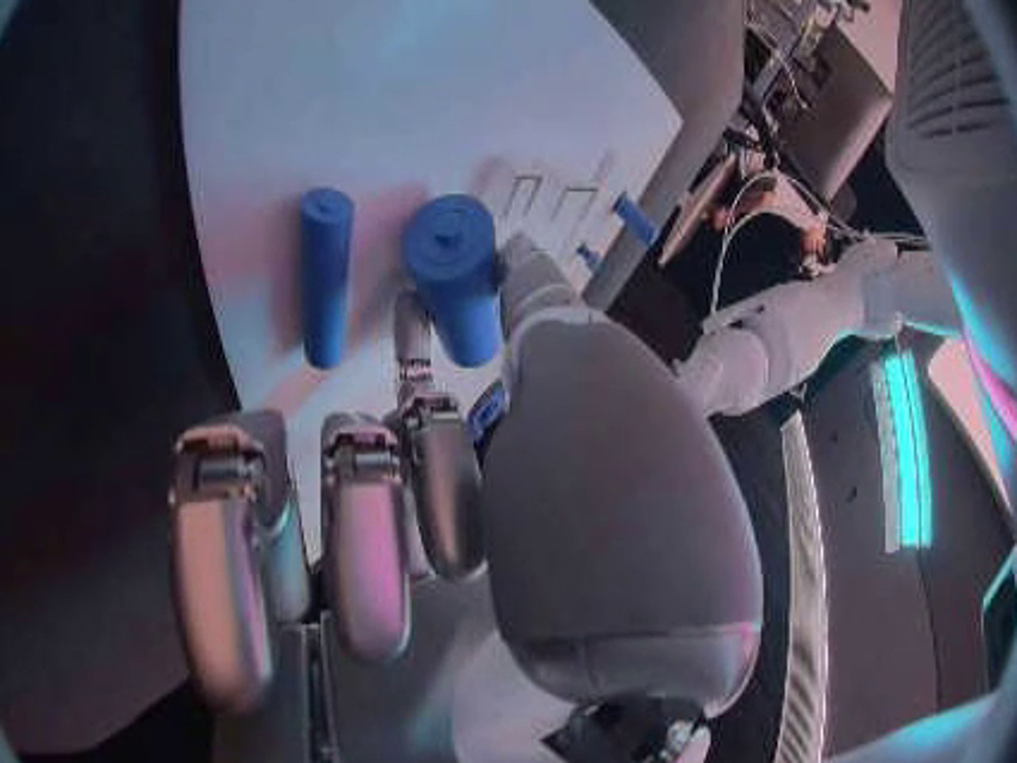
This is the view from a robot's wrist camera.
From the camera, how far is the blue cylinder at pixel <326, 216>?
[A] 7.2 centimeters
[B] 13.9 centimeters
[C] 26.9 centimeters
A
